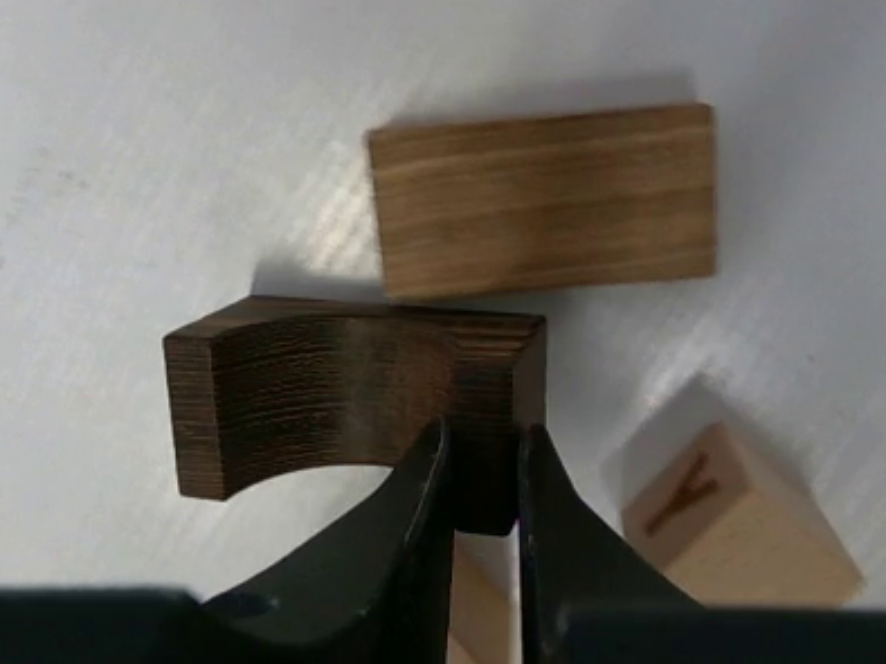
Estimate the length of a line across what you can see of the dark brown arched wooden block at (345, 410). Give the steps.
Actual span ≈ 6.1 cm
Opposite edges: (169, 396), (528, 425)
Span in pixels = √((528 - 169)² + (425 - 396)²) = 360 px
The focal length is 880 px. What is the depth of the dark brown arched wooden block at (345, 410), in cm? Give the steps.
Distance = focal length · actual span / span in pixels = 880 · 6.1 / 360 = 14.9 cm
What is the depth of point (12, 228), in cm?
16.8
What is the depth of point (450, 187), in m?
0.151
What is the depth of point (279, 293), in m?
0.171
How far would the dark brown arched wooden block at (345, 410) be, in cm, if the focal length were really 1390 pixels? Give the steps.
Distance = focal length · actual span / span in pixels = 1390 · 6.1 / 360 = 23.6 cm
